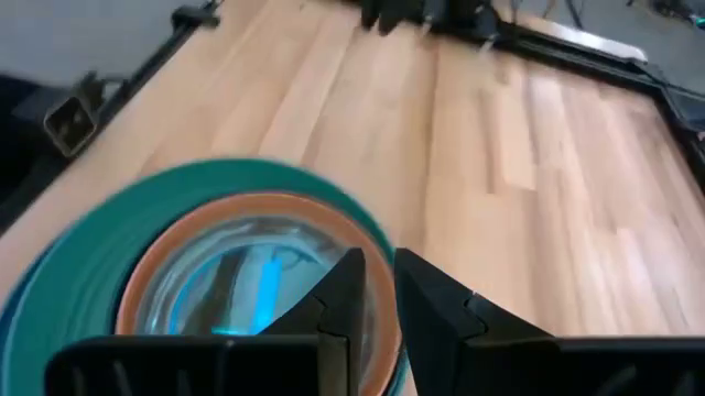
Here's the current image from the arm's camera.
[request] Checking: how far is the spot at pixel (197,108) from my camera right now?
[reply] 39.3 cm
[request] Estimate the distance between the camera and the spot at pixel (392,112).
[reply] 45.5 cm
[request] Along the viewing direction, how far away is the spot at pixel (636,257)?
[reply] 39.4 cm
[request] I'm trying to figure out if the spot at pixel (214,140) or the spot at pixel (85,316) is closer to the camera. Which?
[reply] the spot at pixel (85,316)
